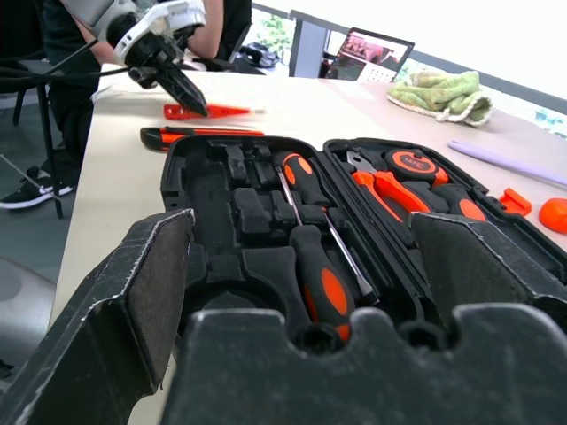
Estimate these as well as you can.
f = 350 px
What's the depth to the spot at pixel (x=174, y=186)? Its depth is about 26.2 centimeters.
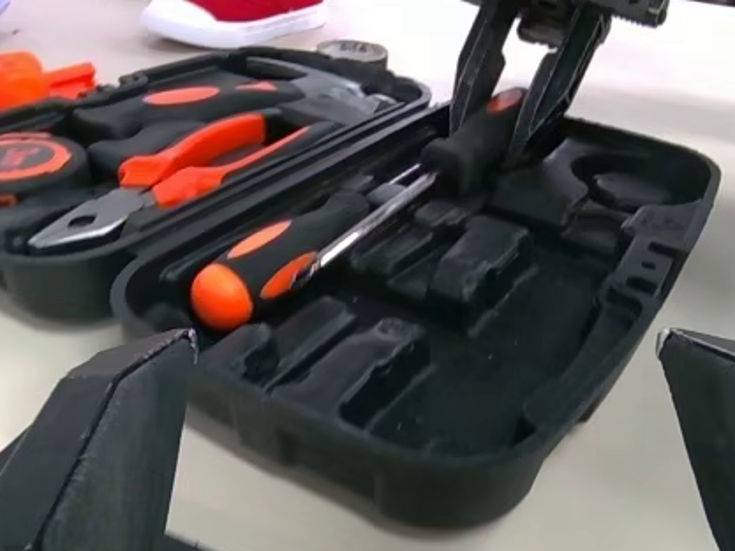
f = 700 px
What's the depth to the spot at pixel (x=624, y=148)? Its depth is about 30.2 centimeters.
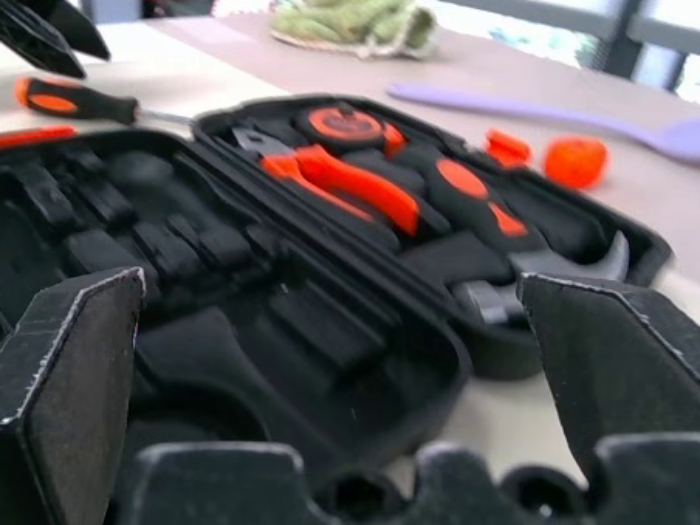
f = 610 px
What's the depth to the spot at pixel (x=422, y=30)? Its depth is about 66.6 centimeters.
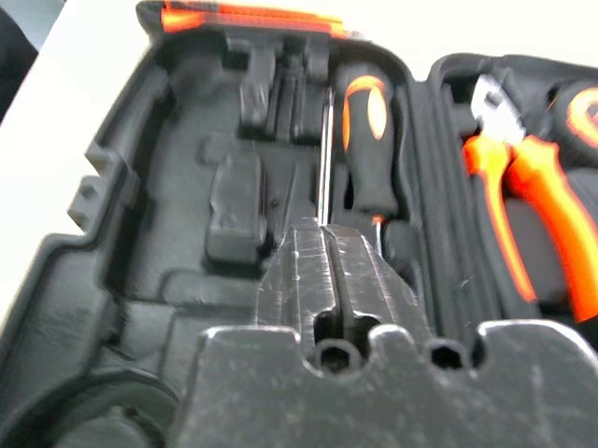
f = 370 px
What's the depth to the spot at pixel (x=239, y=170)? Its depth is about 16.1 centimeters.
